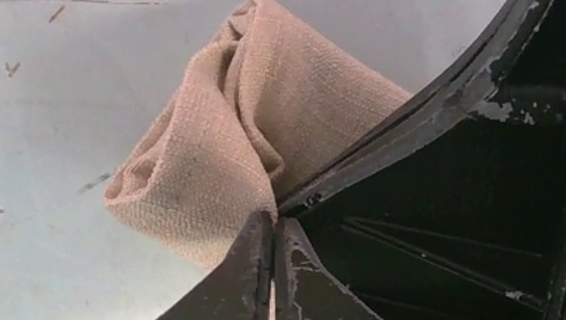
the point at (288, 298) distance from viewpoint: 93 mm
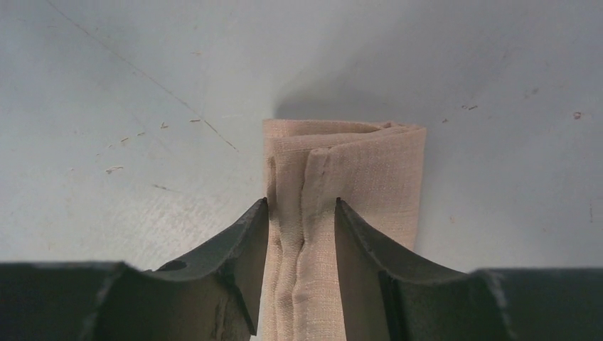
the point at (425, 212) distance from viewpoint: 183 mm
